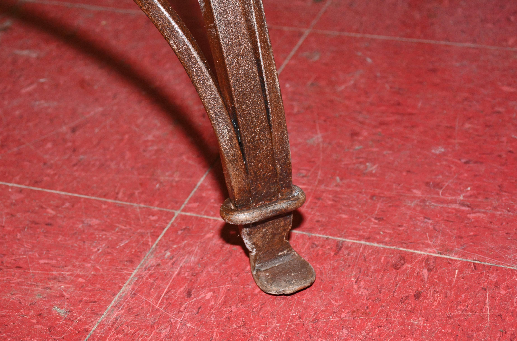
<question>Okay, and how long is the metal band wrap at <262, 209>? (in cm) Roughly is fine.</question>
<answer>6 cm, roughly.</answer>
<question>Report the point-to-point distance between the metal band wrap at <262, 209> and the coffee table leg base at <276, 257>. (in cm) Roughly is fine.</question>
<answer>Somewhere around 6 cm.</answer>
